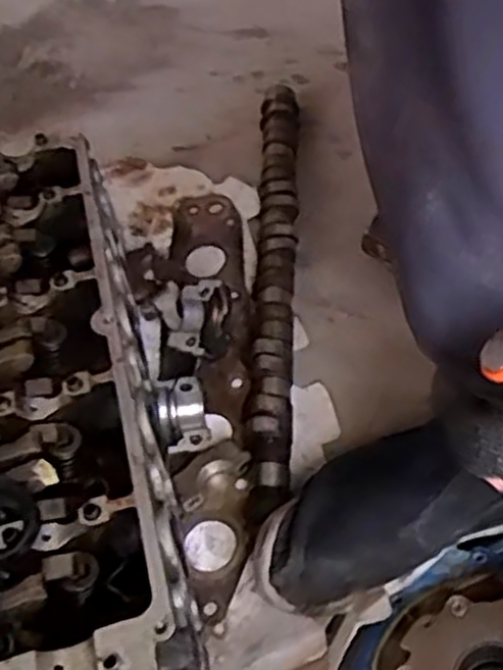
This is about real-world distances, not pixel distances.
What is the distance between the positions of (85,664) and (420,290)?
246 mm

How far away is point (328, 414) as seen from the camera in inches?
22.79

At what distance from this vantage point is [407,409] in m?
0.572

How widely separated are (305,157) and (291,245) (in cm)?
13.5

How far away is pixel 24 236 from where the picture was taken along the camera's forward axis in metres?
0.577

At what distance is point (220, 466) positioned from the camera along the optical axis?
553mm

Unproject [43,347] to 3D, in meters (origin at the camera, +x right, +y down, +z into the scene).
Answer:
(-0.135, 0.008, 0.532)

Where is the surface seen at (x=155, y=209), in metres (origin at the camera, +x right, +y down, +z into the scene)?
(-0.085, -0.115, 0.720)

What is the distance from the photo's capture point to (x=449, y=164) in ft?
0.903

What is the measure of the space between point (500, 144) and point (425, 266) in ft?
0.250

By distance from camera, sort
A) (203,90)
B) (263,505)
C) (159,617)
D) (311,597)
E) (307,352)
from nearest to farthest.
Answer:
(159,617)
(311,597)
(263,505)
(307,352)
(203,90)

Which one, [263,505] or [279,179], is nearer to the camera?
[263,505]

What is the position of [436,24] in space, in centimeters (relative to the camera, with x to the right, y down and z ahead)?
(5.9, -9.8, 23.8)

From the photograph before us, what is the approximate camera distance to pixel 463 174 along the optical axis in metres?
0.275

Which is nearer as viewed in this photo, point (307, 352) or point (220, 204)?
point (307, 352)

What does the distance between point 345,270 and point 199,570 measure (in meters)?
0.269

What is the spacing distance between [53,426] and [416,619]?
242 millimetres

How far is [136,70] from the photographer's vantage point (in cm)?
85.7

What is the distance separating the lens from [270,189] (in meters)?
0.681

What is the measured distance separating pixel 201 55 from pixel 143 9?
12.0 cm

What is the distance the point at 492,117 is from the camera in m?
0.258

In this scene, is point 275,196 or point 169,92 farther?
point 169,92

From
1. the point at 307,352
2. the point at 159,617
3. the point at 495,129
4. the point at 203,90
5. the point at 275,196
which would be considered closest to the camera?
the point at 495,129
